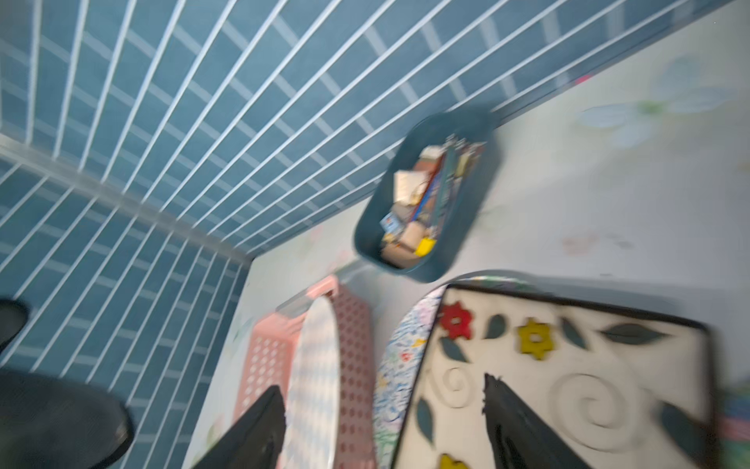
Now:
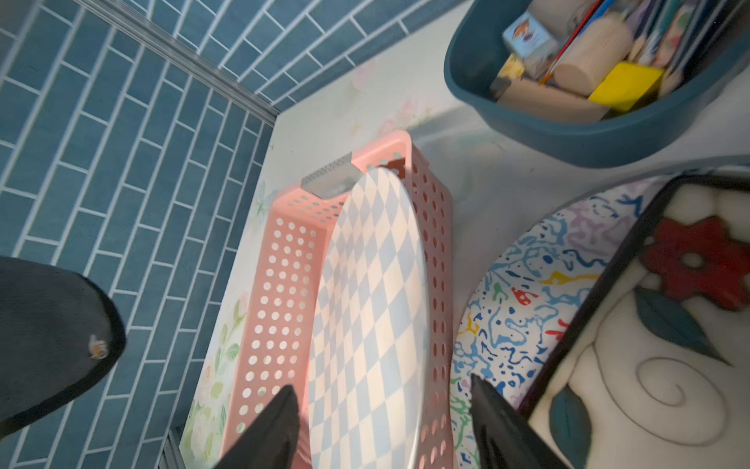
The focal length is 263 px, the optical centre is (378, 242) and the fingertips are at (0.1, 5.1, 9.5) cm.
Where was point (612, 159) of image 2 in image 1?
[429, 279]
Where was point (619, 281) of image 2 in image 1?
[433, 336]
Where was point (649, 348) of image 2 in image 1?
[446, 365]
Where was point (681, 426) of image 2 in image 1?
[460, 398]
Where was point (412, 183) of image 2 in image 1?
[339, 303]
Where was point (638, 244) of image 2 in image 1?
[436, 317]
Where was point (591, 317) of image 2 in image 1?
[425, 357]
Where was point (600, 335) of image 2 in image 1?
[430, 365]
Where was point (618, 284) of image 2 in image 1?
[432, 338]
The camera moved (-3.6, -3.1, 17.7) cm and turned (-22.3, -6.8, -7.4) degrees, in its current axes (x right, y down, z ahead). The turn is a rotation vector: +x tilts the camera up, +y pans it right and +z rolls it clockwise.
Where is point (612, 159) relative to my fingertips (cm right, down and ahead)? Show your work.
Same point in image 1: (429, 279)
Lens distortion: small
With the camera's turn undone = (429, 279) rotated by (22.3, 6.8, 7.4) degrees = (465, 184)
Disparity in x = 465 - 612 = -147 px
Pixels from centre = 465 - 378 = 87 px
Depth = (focal length * move right - pixels from centre * move ahead) / disparity = (263 * (-3.6) - 87 * 17.7) / (-147) = (-946.8 - 1539.9) / (-147) = -2486.7 / (-147) = 16.9 cm
Right of the camera: about 15.0 cm
Down from the camera: about -5.0 cm
Offset = (right, down, depth) - fingertips = (15.0, -5.0, 16.9) - (0.1, 5.1, 9.5) = (14.9, -10.1, 7.4) cm
Would the fingertips close on that exact spot? no
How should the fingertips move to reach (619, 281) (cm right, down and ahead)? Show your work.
Same point in image 1: (433, 336)
Lens distortion: small
With the camera's turn undone = (433, 336) rotated by (22.3, 6.8, 7.4) degrees = (456, 239)
Disparity in x = 456 - 619 = -163 px
Pixels from centre = 456 - 378 = 78 px
Depth = (focal length * move right - pixels from centre * move ahead) / disparity = (263 * (-3.6) - 78 * 17.7) / (-163) = (-946.8 - 1380.6) / (-163) = -2327.4 / (-163) = 14.3 cm
Right of the camera = (x - centre x) * depth / focal length = (619 - 378) * 14.3 / 263 = 13.1 cm
Down from the camera = (y - centre y) * depth / focal length = (281 - 242) * 14.3 / 263 = 2.1 cm
Offset = (right, down, depth) - fingertips = (13.1, 2.1, 14.3) - (0.1, 5.1, 9.5) = (13.0, -3.0, 4.8) cm
Would the fingertips close on that exact spot? no
